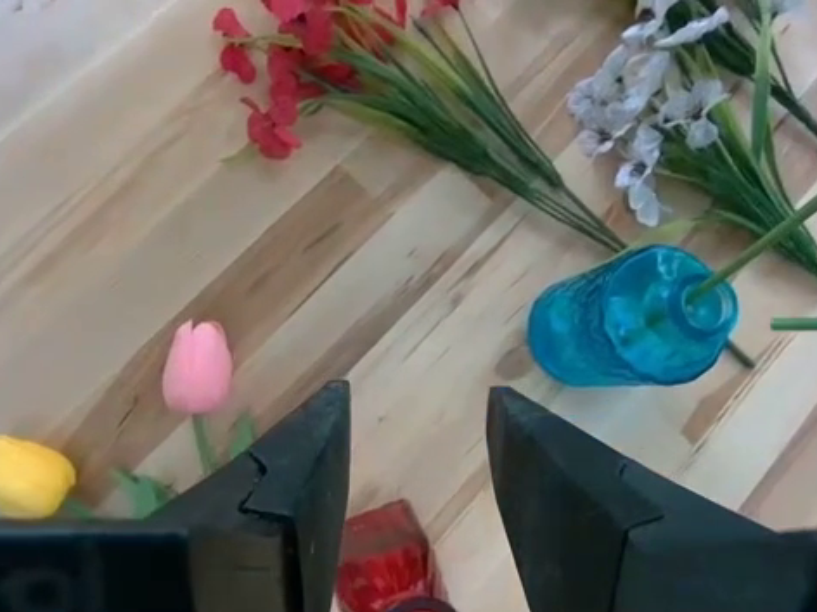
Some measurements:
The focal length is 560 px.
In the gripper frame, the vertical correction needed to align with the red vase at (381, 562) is 0.117 metres down.
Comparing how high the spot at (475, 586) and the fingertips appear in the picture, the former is lower.
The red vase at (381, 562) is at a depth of 0.227 metres.
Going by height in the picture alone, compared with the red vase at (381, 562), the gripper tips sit higher.
